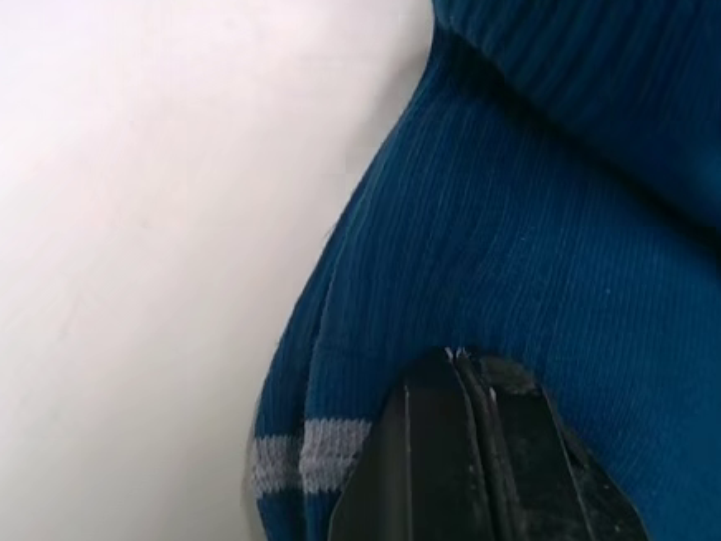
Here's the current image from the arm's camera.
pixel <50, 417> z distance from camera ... 10.4 centimetres
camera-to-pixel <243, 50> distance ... 14.5 centimetres
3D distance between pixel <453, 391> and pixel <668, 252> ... 4.6 centimetres
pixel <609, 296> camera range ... 9.5 centimetres
